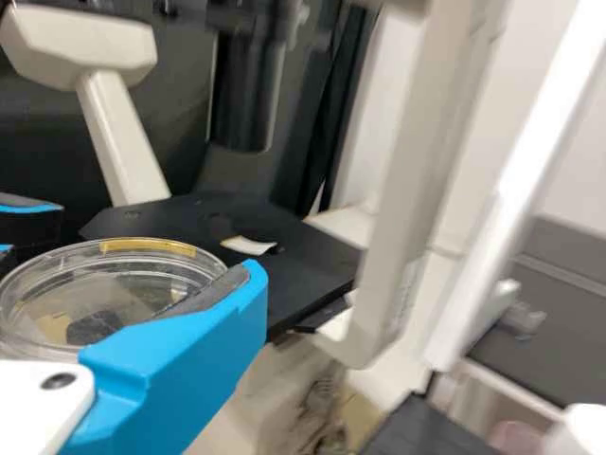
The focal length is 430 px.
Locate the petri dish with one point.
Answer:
[105,285]

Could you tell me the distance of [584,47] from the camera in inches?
7.99

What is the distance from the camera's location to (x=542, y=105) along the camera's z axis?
21.8 centimetres

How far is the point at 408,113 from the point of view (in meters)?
0.18
